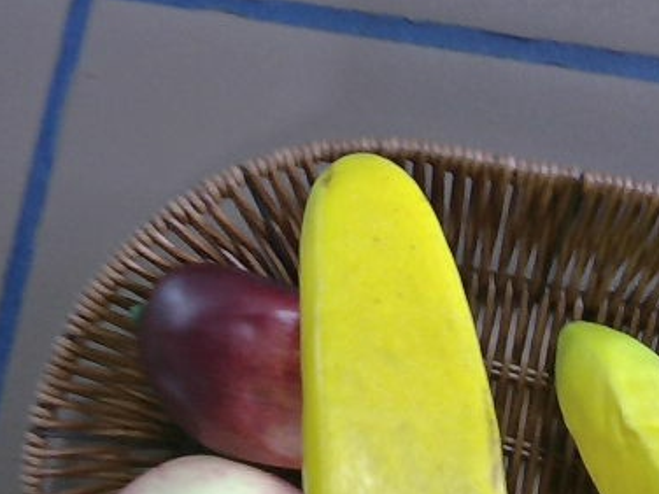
Input: Let me know the depth of pixel (162,388).
(1) 26 cm
(2) 53 cm
(3) 12 cm
Output: (1) 26 cm
Input: Pixel (225,112) is how far from the camera?
(1) 147 cm
(2) 69 cm
(3) 32 cm
Output: (3) 32 cm
Input: Work out which of pixel (113,186) and pixel (537,244) is closer to the camera.
(1) pixel (537,244)
(2) pixel (113,186)
Output: (1) pixel (537,244)
Input: What depth does the camera see pixel (137,190) at?
(1) 18 cm
(2) 32 cm
Output: (2) 32 cm
Input: What is the direct line distance between pixel (225,112) and pixel (162,388)?
(1) 24 cm
(2) 3 cm
(3) 6 cm
(4) 12 cm
Output: (4) 12 cm
Input: What distance separates pixel (396,463) from pixel (137,190)?
(1) 11 cm
(2) 23 cm
(3) 45 cm
(4) 6 cm
Output: (2) 23 cm
Input: distance from camera to pixel (396,463)?
(1) 25 cm
(2) 12 cm
(3) 52 cm
(4) 6 cm
Output: (2) 12 cm
